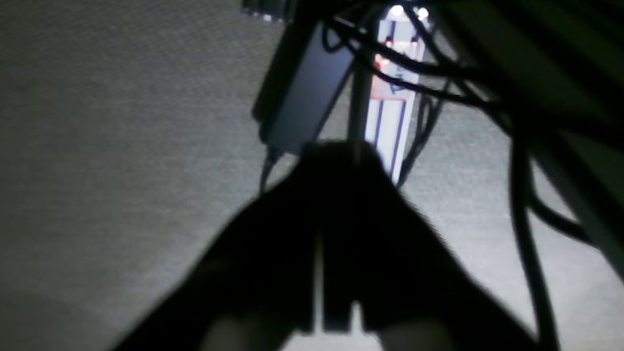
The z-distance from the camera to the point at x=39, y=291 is 34.4 in.
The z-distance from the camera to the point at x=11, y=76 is 24.9 in.
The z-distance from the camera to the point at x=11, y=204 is 29.6 in.
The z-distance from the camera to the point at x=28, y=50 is 24.2 in.
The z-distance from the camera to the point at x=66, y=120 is 26.3 in.
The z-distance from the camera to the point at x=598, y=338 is 38.1 in.
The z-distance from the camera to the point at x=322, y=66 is 22.0 in.
